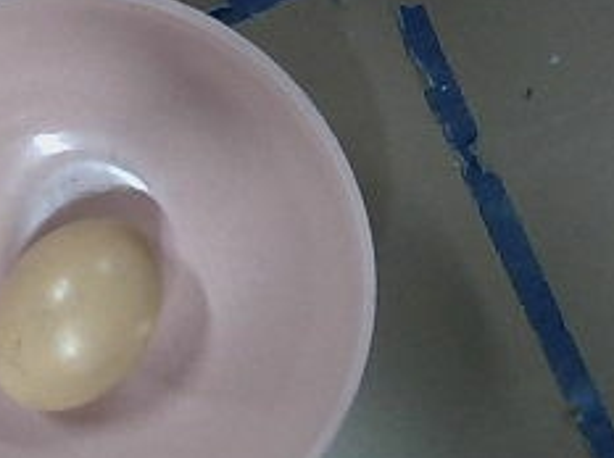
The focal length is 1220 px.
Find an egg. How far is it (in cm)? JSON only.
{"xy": [72, 314], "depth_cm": 32.5}
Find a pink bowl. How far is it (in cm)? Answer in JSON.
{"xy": [14, 109], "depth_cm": 33.8}
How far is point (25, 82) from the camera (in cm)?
32.9
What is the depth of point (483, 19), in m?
0.350
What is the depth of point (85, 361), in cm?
32.6
